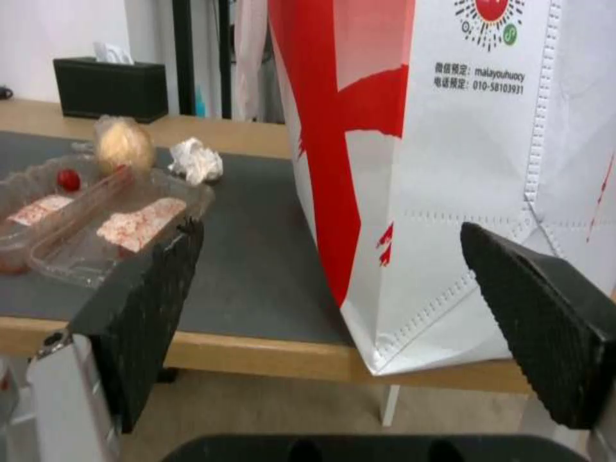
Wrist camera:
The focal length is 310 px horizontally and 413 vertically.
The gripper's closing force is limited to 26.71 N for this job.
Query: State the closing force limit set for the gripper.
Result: The closing force limit is 26.71 N.
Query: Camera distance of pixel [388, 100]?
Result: 18.2 cm
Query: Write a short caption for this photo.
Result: A gripper reaches toward a white and red bag on a table with plastic containers nearby.
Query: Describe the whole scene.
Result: A large white and red bag with printed text stands at the edge of a table with a dark gray top and wooden edges, framed by two black gripper fingers. To the left are clear plastic containers with a small red round item, a pale round item in a clear wrapping, and a crumpled white tissue. A black tissue box sits further back near a white wall.
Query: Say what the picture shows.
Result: The picture shows a white bag with red markings between two dark gripper fingers, on a table that also holds clear plastic containers and crumpled white paper.
